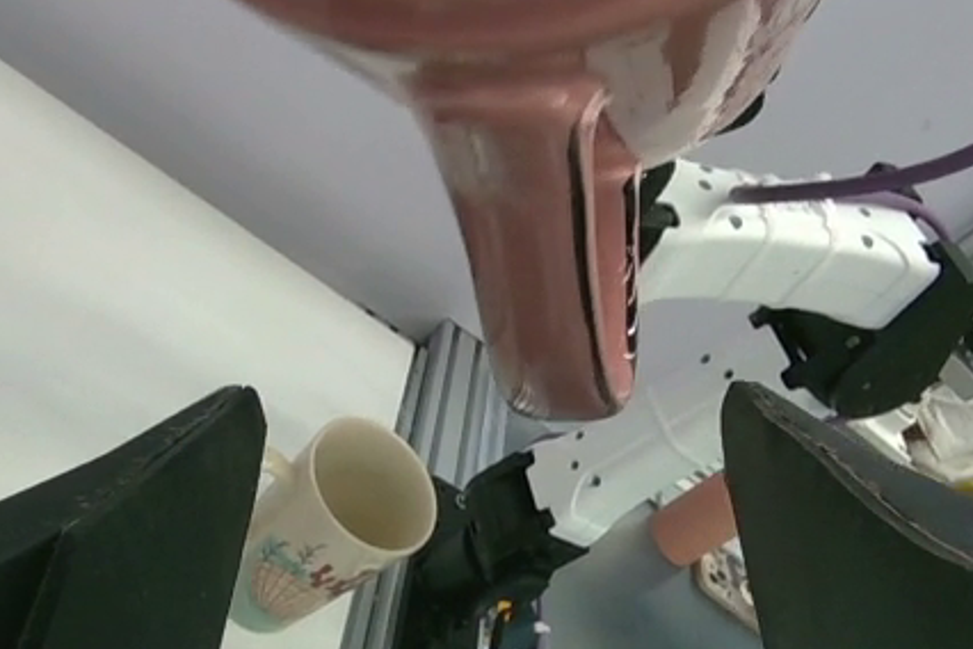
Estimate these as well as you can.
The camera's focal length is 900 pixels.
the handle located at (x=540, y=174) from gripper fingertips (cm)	7
